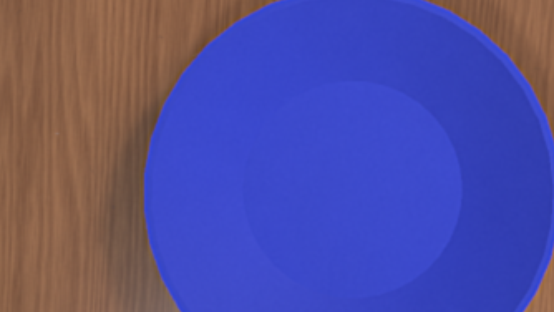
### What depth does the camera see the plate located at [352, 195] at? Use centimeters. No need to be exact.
Approx. 28 centimetres.

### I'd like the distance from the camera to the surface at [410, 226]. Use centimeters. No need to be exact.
Approx. 28 centimetres.

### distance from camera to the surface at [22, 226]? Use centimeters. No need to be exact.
Approx. 30 centimetres.

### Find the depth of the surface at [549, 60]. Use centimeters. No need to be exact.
Approx. 27 centimetres.

